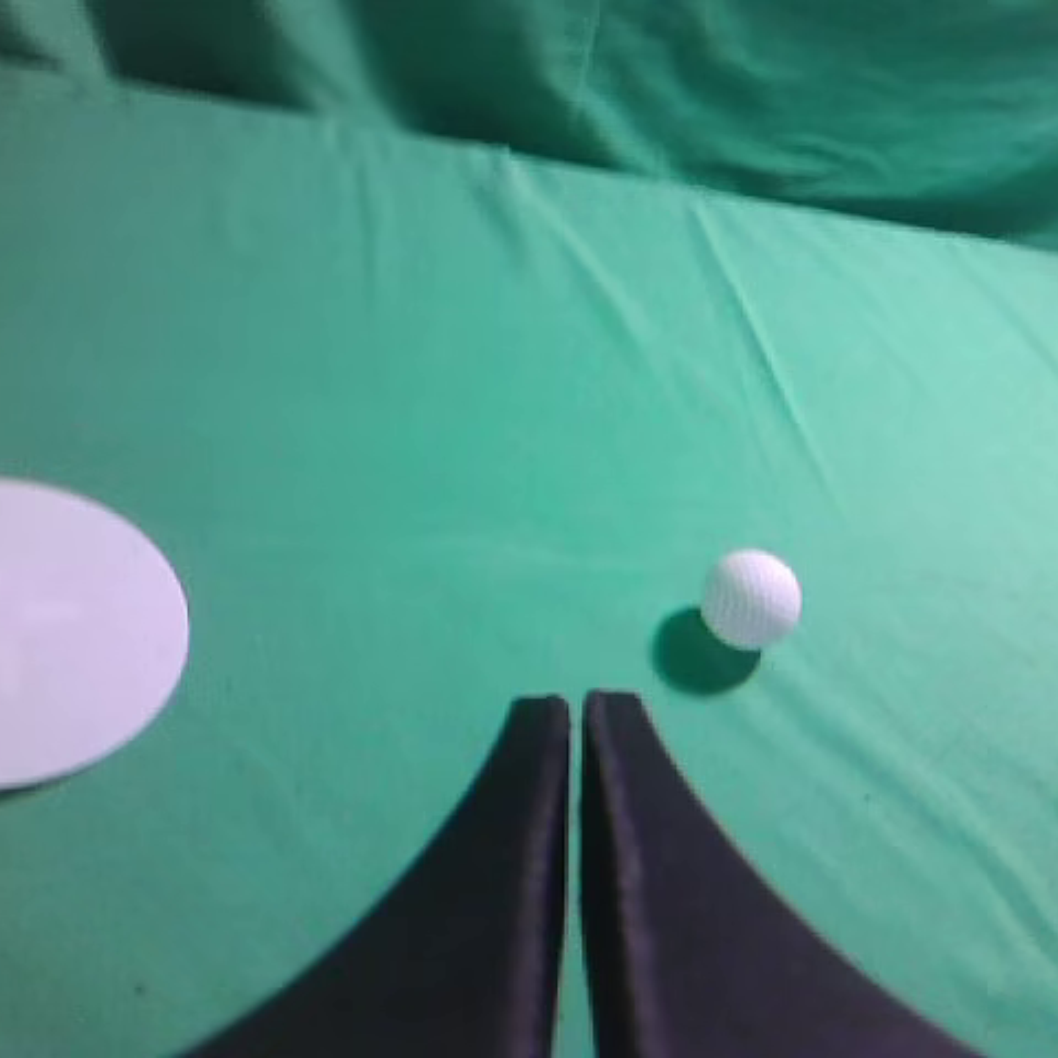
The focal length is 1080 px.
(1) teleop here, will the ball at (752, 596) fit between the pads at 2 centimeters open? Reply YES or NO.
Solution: NO
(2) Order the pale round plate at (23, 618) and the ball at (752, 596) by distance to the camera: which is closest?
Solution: pale round plate
